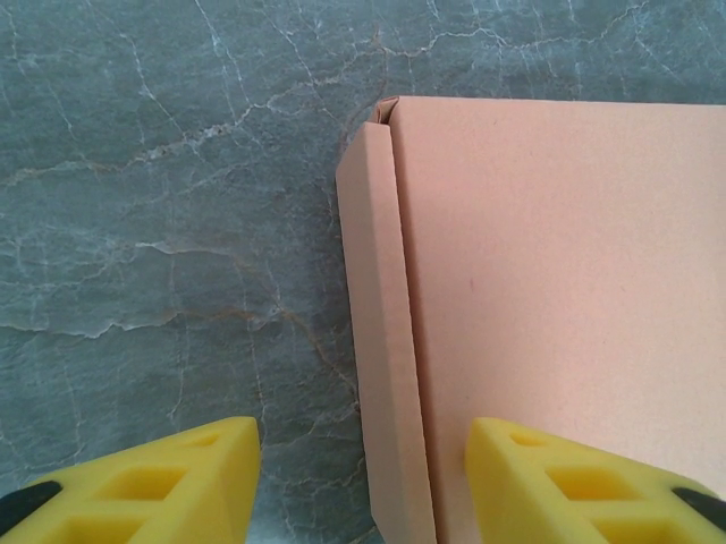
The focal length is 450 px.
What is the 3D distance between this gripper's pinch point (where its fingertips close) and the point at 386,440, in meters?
0.01

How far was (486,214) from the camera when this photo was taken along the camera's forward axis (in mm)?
105

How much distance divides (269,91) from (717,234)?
0.13 metres

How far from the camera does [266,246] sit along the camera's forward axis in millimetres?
127

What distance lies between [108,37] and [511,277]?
123 mm

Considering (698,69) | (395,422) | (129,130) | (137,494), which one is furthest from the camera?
(698,69)

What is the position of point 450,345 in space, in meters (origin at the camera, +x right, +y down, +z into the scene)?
(0.021, 0.016, 0.099)

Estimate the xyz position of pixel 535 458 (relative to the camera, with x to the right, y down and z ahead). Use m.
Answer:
(0.029, 0.030, 0.072)

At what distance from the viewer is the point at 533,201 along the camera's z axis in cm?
10.9

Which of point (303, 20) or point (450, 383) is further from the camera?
point (303, 20)

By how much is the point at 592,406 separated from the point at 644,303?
3.0 cm

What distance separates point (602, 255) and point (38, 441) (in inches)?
5.78

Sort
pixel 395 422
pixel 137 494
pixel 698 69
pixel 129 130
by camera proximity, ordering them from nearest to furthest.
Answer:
pixel 137 494 → pixel 395 422 → pixel 129 130 → pixel 698 69

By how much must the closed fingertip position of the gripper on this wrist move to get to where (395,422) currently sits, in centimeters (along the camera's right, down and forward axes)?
(0.7, -0.3, 0.2)

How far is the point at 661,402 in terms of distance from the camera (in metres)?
0.11

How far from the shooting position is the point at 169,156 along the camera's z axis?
4.77 inches

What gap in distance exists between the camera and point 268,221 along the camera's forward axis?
12.7 centimetres

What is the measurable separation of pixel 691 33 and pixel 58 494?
0.25 m

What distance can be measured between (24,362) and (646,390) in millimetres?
153

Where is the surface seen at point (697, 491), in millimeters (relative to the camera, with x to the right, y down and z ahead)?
(48, 31, 62)

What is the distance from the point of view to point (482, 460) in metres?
0.08

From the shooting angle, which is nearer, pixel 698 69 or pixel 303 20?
pixel 303 20

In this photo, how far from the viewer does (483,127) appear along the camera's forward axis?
4.27 inches

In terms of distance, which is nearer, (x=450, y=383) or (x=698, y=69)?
(x=450, y=383)

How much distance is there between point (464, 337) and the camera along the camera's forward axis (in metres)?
0.10

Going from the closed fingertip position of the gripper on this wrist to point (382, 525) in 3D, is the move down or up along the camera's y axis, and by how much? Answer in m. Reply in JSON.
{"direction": "down", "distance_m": 0.031}

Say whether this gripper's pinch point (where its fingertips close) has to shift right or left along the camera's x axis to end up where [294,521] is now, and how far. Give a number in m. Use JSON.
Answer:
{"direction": "left", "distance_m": 0.019}
